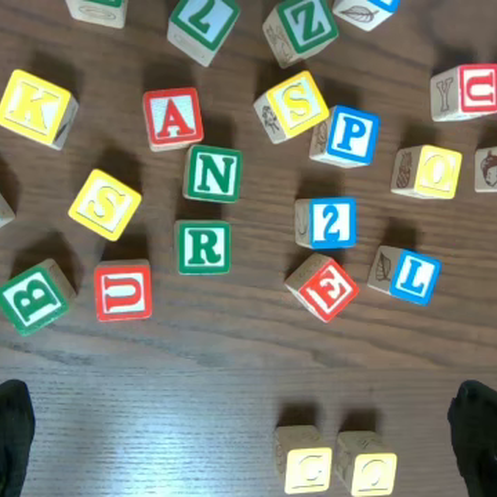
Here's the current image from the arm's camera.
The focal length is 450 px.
Along the direction of approach, how far does the wooden block at pixel (33,297) lie ahead of the tips? 134 millimetres
How far to the left or right of where the gripper is pointing is the cube at pixel (106,200)? 71 millimetres left
From the wrist camera, does the wooden block at pixel (33,297) show up left or right of the gripper? left
